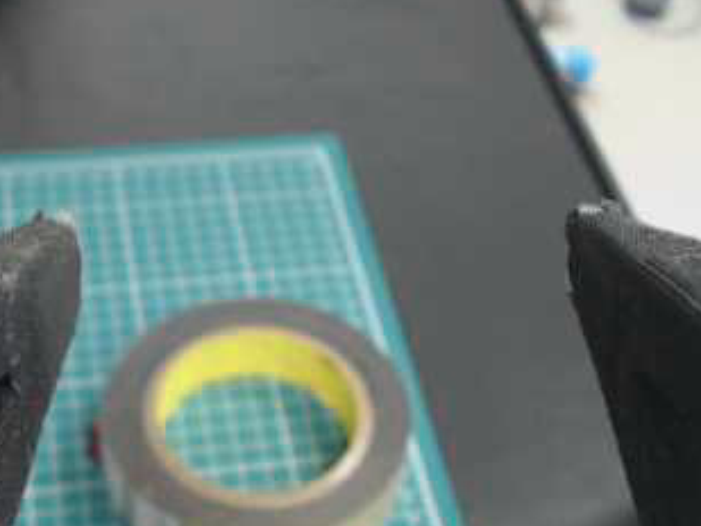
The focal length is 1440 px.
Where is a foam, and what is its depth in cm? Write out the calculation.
Position in the image: (252, 518)
Edge pixels: (96, 440), (409, 440)
Size in the image = 409 - 96 = 313 px
Real size ≈ 11.6 cm
Depth = focal length × real size / size in the image = 1440 × 11.6 / 313 = 53.4 cm
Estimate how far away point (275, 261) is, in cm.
64.2
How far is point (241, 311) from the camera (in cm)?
58.4
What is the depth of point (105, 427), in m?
0.534
